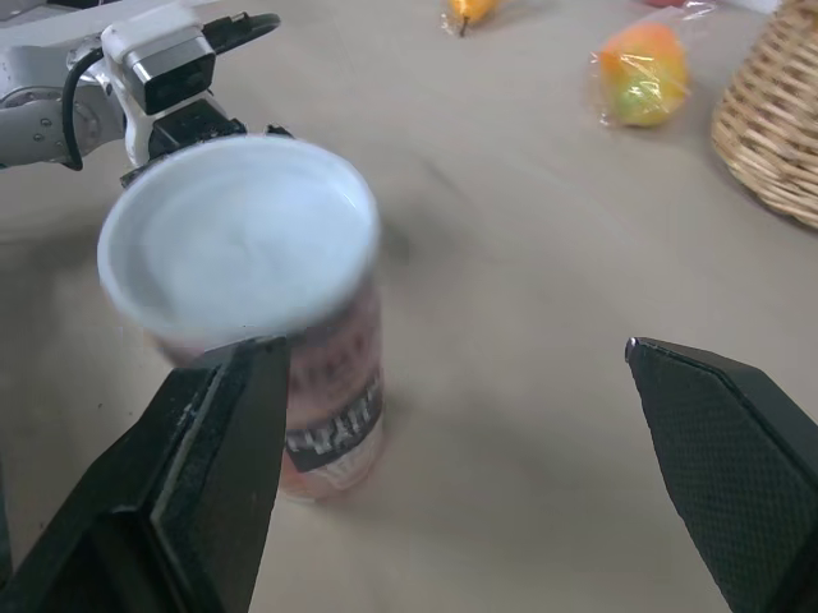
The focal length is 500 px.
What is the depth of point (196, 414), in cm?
6.5
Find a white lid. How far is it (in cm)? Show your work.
Location: (246, 236)
Opposite edges: (99, 264), (375, 215)
Size in the image = √((375 - 99)² + (264 - 215)²) = 280 px
Real size ≈ 6.4 cm
Distance = focal length × real size / size in the image = 500 × 6.4 / 280 = 11.4 cm
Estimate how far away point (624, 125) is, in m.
0.384
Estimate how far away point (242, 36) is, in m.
0.255
